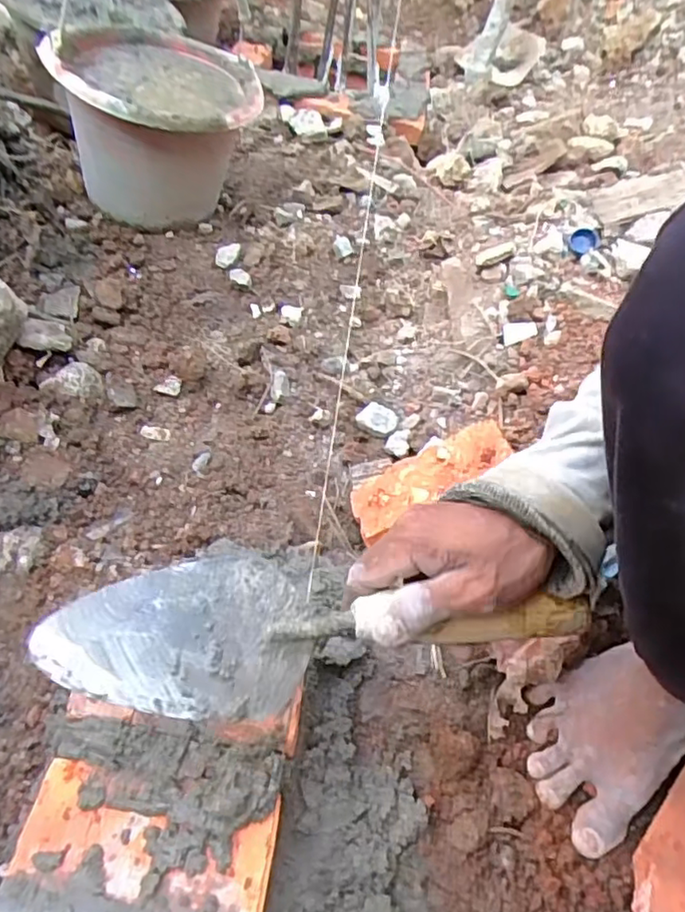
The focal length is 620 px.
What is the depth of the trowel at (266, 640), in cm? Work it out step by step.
Edge pixels: (28, 654), (586, 604)
Actual span: about 32.8 cm
Span in the image = sqrt((586 - 28)^2 + (654 - 604)^2) = 560 px
Distance from the camera = focal length * actual span / span in the image = 620 * 32.8 / 560 = 36.3 cm
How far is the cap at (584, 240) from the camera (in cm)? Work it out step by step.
Edge pixels: (567, 242), (600, 242)
Actual span: about 3.9 cm
Span in the image = 600 - 567 = 33 px
Distance from the camera = focal length * actual span / span in the image = 620 * 3.9 / 33 = 73.3 cm
